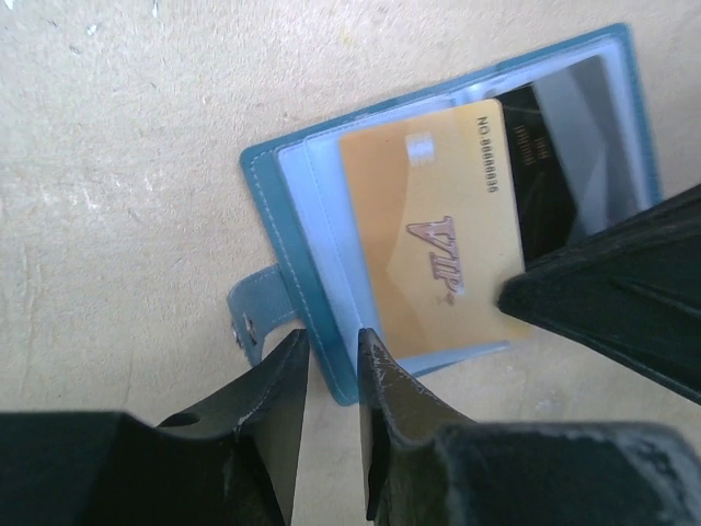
Input: What is the depth value of pixel x=644, y=334 (inches)?
Output: Estimated at 4.9in.
Input: Pixel x=644, y=334 and pixel x=133, y=385: distance (inches)?
Output: Roughly 6.7in in a straight line.
Input: depth of pixel x=81, y=346
Use inches.
Output: About 5.8in from the camera.
